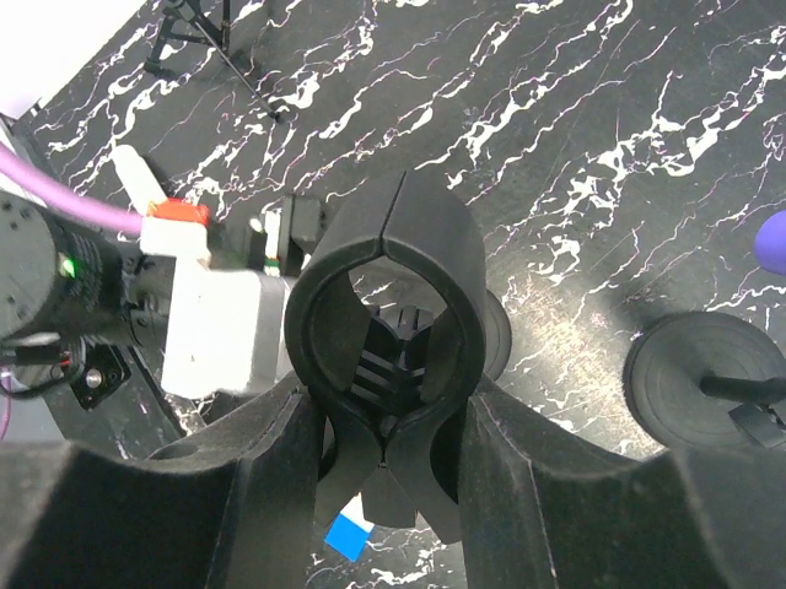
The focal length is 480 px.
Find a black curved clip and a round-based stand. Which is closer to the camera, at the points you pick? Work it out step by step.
Black curved clip: pixel (394, 387), depth ≈ 12.7 cm
Round-based stand: pixel (685, 349), depth ≈ 37.0 cm
Compare the depths: 12.7 < 37.0
Closer to the camera: black curved clip
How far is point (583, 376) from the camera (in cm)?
40.4
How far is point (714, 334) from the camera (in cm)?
36.6
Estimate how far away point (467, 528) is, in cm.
9.9
